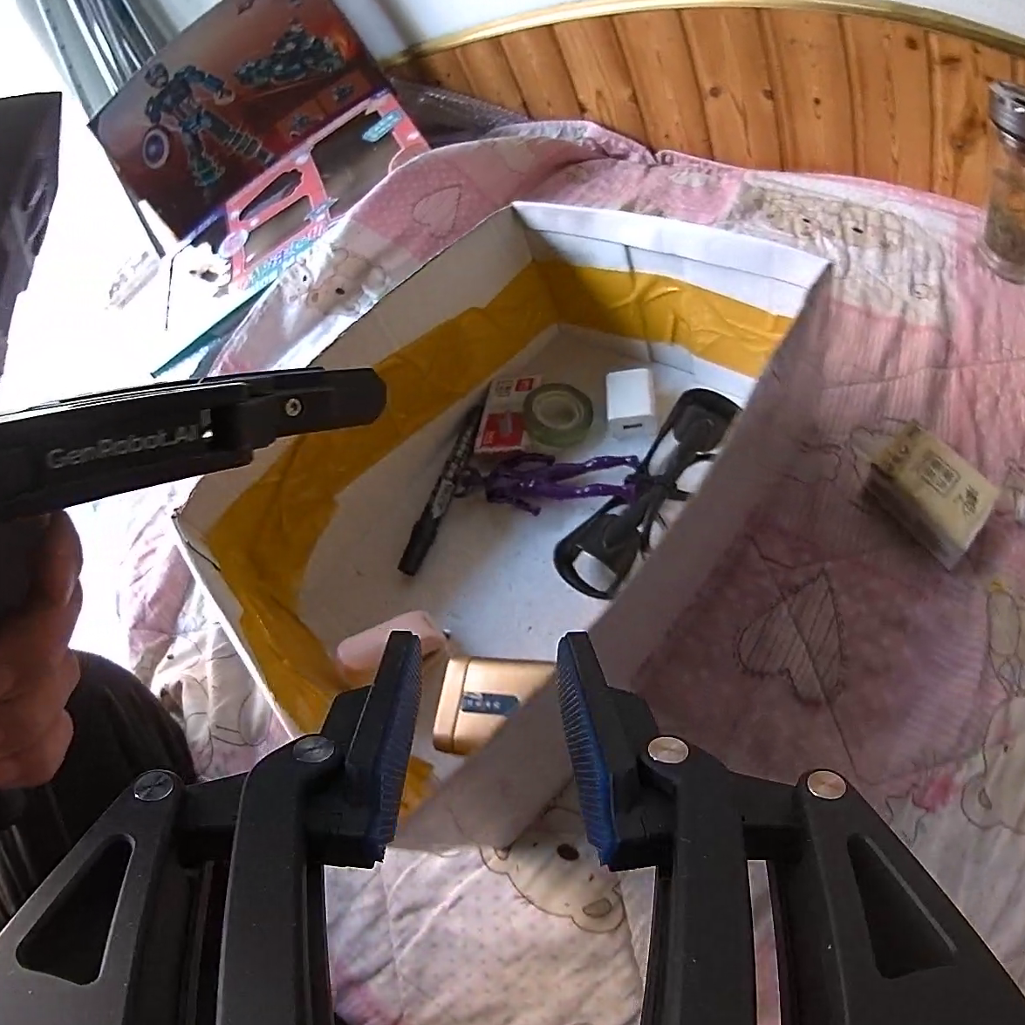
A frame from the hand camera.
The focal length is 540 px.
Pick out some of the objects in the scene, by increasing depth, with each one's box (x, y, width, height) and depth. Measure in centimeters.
1. beige small packet: [864, 422, 135, 148], 21.2 cm
2. black glasses: [554, 388, 186, 211], 27.4 cm
3. white cardboard box: [175, 203, 654, 647], 31.9 cm
4. white power adapter: [605, 367, 53, 71], 33.4 cm
5. purple plastic figure: [457, 453, 183, 63], 33.7 cm
6. black marker pen: [398, 400, 87, 176], 34.2 cm
7. green tape roll: [523, 383, 70, 65], 35.6 cm
8. red white small box: [473, 375, 69, 79], 36.3 cm

